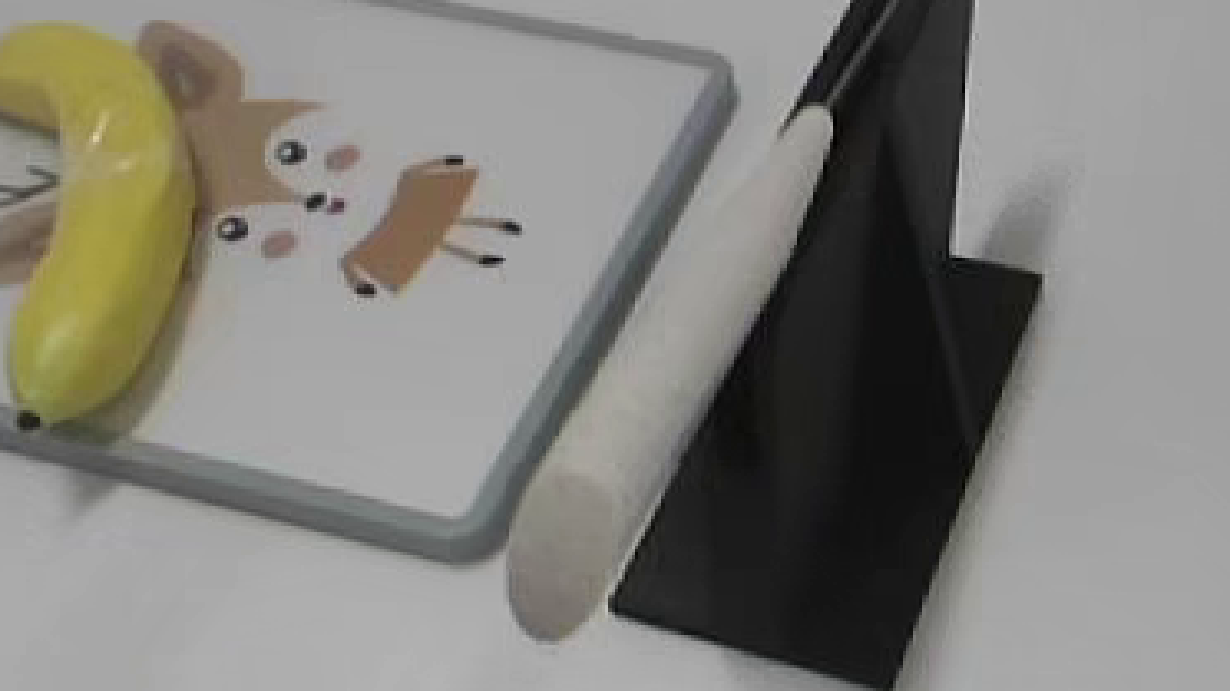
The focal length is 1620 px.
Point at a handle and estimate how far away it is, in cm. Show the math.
Location: (613, 457)
Edge pixels: (620, 340), (713, 391)
Span in the image = √((713 - 620)² + (391 - 340)²) = 106 px
True span ≈ 1.9 cm
Depth = focal length × true span / span in the image = 1620 × 1.9 / 106 = 29.0 cm
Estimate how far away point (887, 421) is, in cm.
43.8
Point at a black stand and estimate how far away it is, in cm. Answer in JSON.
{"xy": [805, 524], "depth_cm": 39.7}
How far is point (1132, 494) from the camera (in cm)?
44.4
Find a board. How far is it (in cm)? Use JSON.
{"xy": [444, 190], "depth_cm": 51.4}
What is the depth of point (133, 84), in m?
0.50
